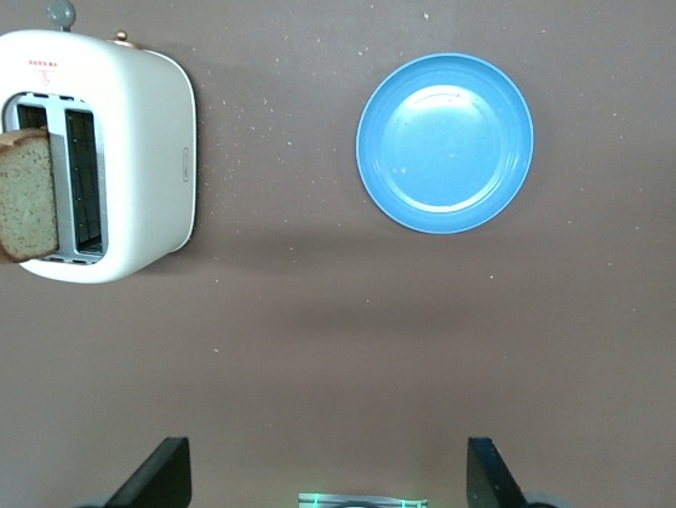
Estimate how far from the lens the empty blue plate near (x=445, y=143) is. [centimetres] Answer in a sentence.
Seen from the camera, the empty blue plate near (x=445, y=143) lies at a depth of 54.3 cm.
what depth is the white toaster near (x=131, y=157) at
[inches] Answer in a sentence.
The white toaster near (x=131, y=157) is at a depth of 16.9 in.
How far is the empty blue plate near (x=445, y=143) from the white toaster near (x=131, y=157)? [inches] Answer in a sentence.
The distance from the empty blue plate near (x=445, y=143) to the white toaster near (x=131, y=157) is 13.1 in.
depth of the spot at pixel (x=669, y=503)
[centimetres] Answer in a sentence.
Seen from the camera, the spot at pixel (x=669, y=503) lies at a depth of 65.4 cm.
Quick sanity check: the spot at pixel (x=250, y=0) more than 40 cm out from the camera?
yes
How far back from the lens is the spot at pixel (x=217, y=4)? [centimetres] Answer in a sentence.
Relative to the camera, the spot at pixel (x=217, y=4) sits at a depth of 53.2 cm.
